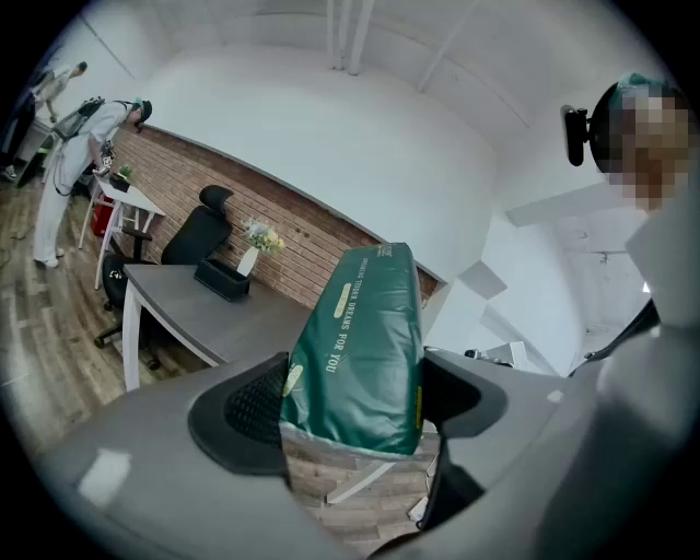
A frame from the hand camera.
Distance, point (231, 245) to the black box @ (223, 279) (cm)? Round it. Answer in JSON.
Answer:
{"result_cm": 65}
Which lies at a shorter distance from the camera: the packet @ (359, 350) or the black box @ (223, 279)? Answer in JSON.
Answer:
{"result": "packet"}
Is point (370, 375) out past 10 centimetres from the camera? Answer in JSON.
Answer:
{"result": false}
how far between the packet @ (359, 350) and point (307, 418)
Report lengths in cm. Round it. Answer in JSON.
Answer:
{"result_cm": 4}
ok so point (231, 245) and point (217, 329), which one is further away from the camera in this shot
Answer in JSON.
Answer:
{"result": "point (231, 245)"}
